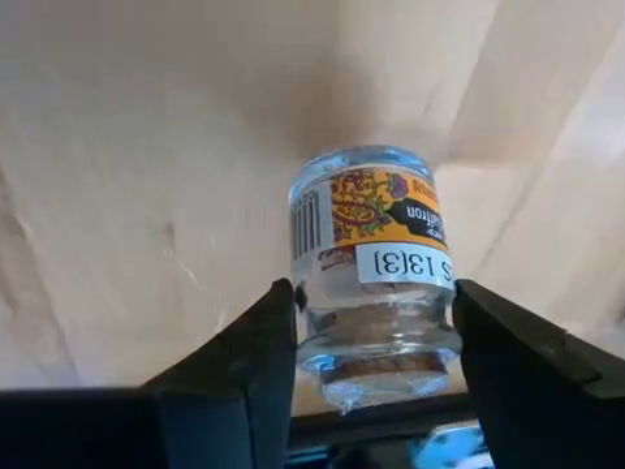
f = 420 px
Q: distance camera point (304,231)
Give it in centimeters.
A: Approx. 10.2 centimeters
Q: please estimate depth for point (136,328)
Give it in centimeters.
A: Approx. 17.6 centimeters
Q: I want to know how far point (621,80) is from the camera. Give it in centimeters.
A: Approx. 14.3 centimeters
Q: Which of point (160,231) and point (169,55) is the camera farther from?
A: Point (160,231)
